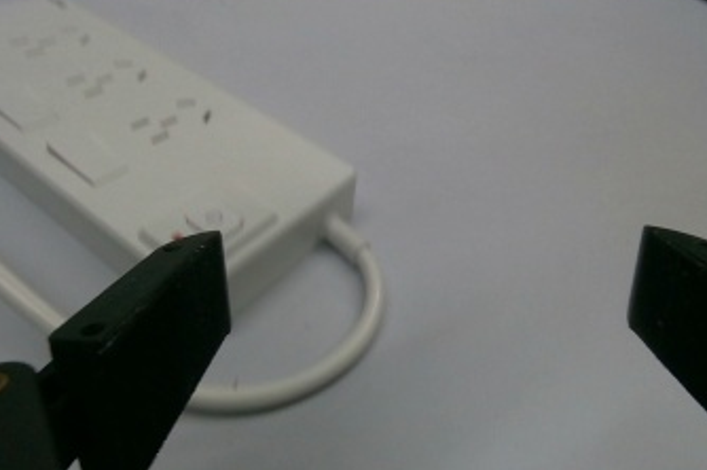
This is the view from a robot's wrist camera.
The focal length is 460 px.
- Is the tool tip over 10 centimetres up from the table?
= no
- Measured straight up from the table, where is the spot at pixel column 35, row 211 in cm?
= 0.0
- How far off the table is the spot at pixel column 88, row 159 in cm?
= 2.6
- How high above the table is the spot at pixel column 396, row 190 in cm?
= 0.0
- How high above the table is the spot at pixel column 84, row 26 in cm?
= 2.5
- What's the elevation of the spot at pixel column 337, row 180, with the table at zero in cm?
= 2.4
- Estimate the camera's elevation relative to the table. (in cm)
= 14.7
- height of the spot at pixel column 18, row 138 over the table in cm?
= 2.4
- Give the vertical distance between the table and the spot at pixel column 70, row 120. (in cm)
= 2.5
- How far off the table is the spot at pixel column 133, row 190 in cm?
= 2.5
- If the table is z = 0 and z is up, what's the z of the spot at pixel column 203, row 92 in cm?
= 2.4
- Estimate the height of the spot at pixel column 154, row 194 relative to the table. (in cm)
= 2.5
